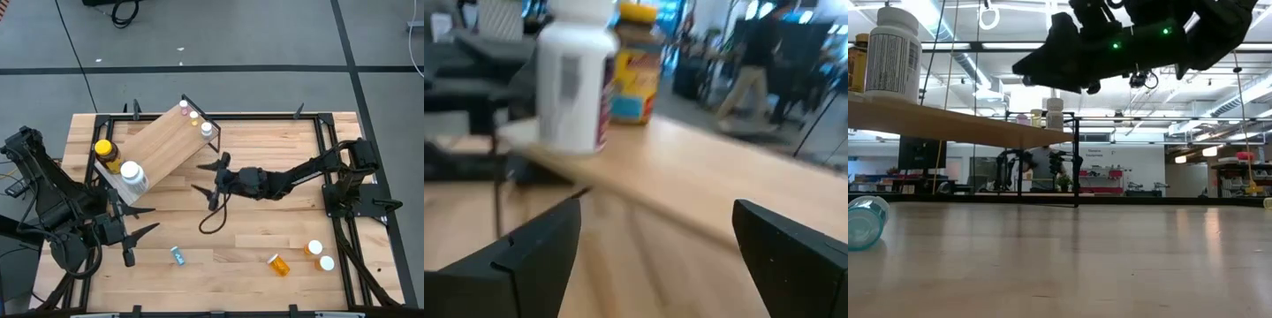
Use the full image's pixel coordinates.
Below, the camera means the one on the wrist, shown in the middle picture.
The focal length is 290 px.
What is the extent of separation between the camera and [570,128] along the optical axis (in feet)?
0.76

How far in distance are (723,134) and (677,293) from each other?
3.42 metres

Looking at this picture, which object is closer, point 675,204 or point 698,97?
point 675,204

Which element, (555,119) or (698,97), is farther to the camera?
(698,97)

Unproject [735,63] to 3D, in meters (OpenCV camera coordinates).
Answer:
(1.461, -1.398, 4.212)

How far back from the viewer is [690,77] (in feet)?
15.98

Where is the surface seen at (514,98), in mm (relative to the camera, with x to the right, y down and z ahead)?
(-180, -90, 421)

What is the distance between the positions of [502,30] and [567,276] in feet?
3.28

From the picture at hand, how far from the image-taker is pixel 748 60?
3.98 m

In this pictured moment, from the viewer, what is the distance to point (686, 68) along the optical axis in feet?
15.92

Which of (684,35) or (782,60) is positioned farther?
(684,35)

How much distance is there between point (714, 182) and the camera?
0.827 ft

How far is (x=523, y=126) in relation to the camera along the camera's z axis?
29.6 centimetres

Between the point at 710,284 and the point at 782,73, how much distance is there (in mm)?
4324

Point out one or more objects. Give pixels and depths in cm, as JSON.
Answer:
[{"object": "white bottle", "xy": [572, 80], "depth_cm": 21.4}]

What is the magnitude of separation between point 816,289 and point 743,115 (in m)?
4.55

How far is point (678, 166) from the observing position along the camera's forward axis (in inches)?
10.58

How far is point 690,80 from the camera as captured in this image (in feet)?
16.00
